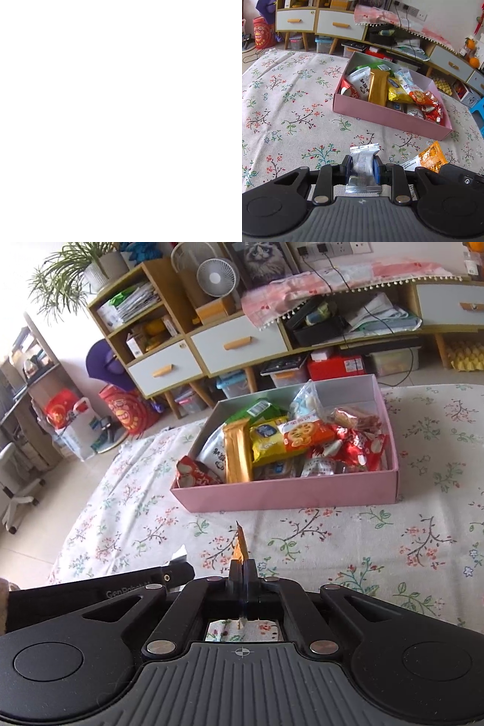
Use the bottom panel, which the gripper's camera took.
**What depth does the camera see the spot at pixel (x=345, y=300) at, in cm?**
83 cm

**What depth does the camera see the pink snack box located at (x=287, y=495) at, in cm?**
27 cm

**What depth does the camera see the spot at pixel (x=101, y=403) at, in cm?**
158 cm

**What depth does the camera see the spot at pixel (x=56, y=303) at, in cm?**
90 cm

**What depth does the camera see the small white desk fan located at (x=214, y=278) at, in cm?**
88 cm

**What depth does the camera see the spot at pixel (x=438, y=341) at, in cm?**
75 cm

